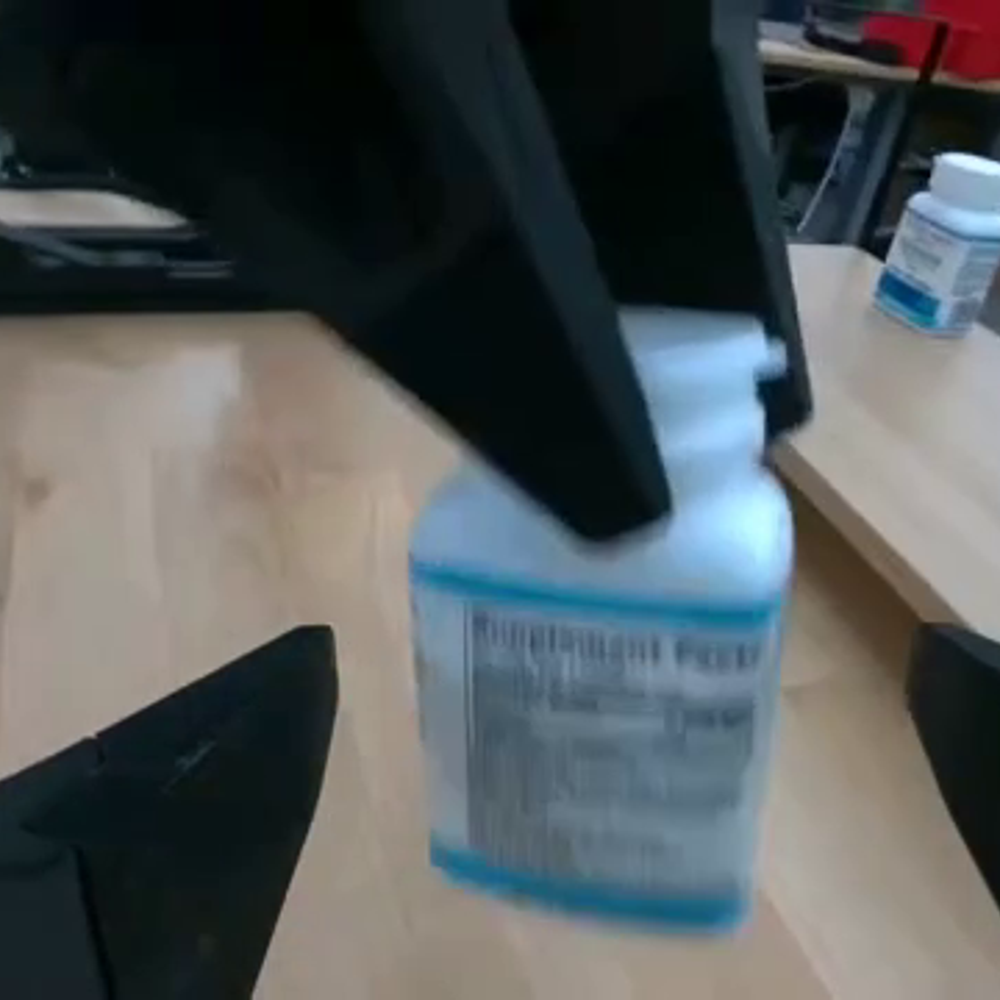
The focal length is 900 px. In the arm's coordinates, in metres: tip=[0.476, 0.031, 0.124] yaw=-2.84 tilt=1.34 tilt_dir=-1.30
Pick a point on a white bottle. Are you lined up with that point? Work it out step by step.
White bottle: pixel (595, 648)
Where the gripper would land if lowered vertically: (620, 656)
Error right in the picture ≈ -0.003 m
Error up in the picture ≈ 0.000 m
Picture right, in the arm's axes = (cos(yaw), sin(yaw)) = (cos(-2.84), sin(-2.84)) = (-0.955, -0.297)
Picture up, in the arm's axes = (-sin(yaw), cos(yaw)) = (0.297, -0.955)
Move = error right × picture right + error up × picture up = -0.003 × (-0.955, -0.297) + 0.000 × (0.297, -0.955) = (0.003, 0.001) m
New position = tip + move = (0.476, 0.031) + (0.003, 0.001) = (0.479, 0.032) m
Distance to move = √(0.003² + 0.001²) = 0.003 m
Lined up (within 0.02 m)? 0.003 < 0.02, so yes
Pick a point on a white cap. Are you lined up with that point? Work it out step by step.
White cap: pixel (979, 181)
Where the gripper would land if lowered vertically: (620, 656)
Error right in the picture ≈ 0.208 m
Error up in the picture ≈ 0.367 m
Picture right, in the arm's axes = (cos(yaw), sin(yaw)) = (cos(-2.84), sin(-2.84)) = (-0.955, -0.297)
Picture up, in the arm's axes = (-sin(yaw), cos(yaw)) = (0.297, -0.955)
Move = error right × picture right + error up × picture up = 0.208 × (-0.955, -0.297) + 0.367 × (0.297, -0.955) = (-0.090, -0.412) m
New position = tip + move = (0.476, 0.031) + (-0.090, -0.412) = (0.386, -0.381) m
Distance to move = √((-0.090)² + (-0.412)²) = 0.422 m
Lined up (within 0.02 m)? 0.422 ≥ 0.02, so no
